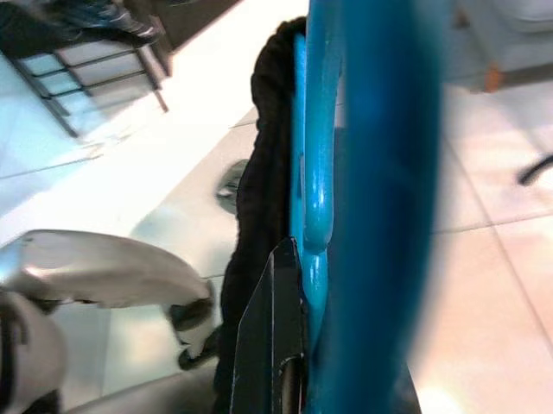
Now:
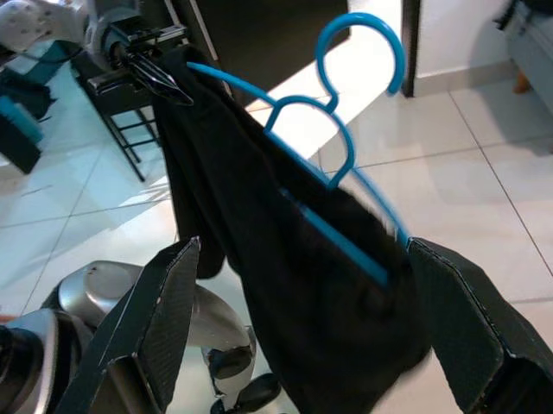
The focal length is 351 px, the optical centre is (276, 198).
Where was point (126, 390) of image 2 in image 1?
on the gripper
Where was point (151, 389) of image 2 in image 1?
on the gripper
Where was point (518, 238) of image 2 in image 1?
[451, 173]
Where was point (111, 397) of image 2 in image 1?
on the gripper
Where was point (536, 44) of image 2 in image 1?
out of view
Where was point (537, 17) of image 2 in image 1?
out of view
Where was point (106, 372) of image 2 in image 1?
on the gripper
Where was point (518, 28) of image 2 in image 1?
out of view
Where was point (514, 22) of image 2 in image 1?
out of view
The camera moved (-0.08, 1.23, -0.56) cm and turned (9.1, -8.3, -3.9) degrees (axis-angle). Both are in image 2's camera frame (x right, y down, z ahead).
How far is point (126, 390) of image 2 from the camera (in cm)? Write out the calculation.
In image 1: it moves with the camera, so can't triangulate
Estimated depth ≈ 6.7 cm
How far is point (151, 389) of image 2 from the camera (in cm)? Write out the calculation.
In image 1: it moves with the camera, so can't triangulate
Estimated depth ≈ 7.1 cm
